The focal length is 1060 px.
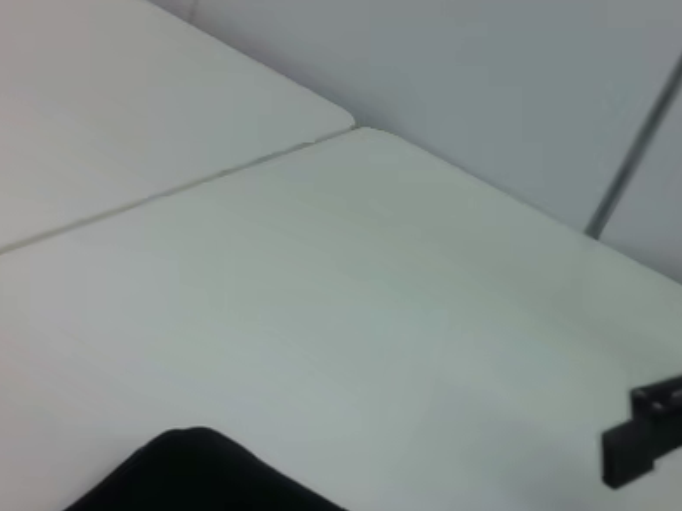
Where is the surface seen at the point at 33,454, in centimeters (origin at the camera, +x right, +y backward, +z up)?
(-10.9, -38.0, -7.1)

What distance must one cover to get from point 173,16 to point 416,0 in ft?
0.67

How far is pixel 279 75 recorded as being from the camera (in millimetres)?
848

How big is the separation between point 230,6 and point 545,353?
0.43 metres

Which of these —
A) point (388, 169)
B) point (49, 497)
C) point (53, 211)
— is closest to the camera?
point (49, 497)

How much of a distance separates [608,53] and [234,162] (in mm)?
283

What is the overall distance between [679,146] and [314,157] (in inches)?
10.23

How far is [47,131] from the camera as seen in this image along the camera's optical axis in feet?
1.99

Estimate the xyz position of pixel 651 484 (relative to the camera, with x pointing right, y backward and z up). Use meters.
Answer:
(0.150, -0.510, -0.111)

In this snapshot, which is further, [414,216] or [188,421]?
[414,216]

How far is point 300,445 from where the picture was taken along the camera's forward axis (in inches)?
17.23

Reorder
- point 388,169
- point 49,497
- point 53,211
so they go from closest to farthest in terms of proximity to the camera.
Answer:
point 49,497
point 53,211
point 388,169

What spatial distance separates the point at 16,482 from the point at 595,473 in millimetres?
269

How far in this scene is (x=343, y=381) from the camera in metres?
0.49

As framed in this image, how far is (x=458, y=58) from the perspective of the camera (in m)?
0.80

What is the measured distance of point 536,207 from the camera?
80.6cm

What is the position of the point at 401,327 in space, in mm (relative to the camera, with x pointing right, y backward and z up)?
(32, -559, -38)

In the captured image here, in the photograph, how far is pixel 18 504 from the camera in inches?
14.02

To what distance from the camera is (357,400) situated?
1.585 ft

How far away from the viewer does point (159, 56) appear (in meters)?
0.78

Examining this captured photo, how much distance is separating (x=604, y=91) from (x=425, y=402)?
0.35 meters

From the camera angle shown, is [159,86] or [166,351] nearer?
[166,351]
